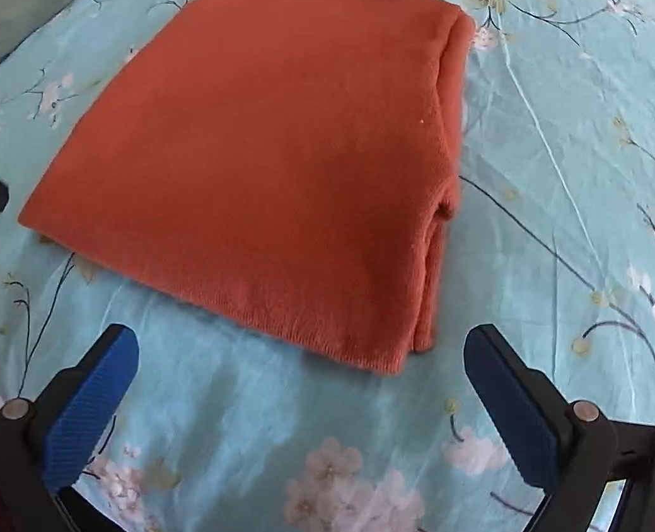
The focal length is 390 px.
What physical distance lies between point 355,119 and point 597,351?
16.2 cm

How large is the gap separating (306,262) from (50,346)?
15.4cm

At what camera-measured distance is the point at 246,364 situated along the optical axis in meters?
0.168

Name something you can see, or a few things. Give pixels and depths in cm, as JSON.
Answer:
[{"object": "folded rust-orange garment", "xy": [279, 160], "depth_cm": 18.4}, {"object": "blue floral sheet", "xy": [588, 154], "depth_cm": 19.6}]

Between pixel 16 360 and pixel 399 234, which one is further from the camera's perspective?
pixel 16 360

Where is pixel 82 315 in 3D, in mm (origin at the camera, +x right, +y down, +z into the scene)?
(-132, 31, 181)

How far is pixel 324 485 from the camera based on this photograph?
0.136 metres

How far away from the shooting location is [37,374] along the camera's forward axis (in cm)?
16.9

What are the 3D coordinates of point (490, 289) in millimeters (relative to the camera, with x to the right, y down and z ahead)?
(74, 12, 166)

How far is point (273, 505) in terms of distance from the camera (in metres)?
0.136

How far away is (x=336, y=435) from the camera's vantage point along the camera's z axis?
0.148 m

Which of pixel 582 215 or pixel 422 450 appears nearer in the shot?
pixel 422 450

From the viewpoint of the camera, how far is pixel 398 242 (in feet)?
0.490

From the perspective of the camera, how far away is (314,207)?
17.2cm

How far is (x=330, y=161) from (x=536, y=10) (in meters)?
0.304

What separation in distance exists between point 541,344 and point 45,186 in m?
0.286

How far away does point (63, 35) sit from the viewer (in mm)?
362

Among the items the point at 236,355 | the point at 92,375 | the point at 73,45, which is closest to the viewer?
the point at 92,375
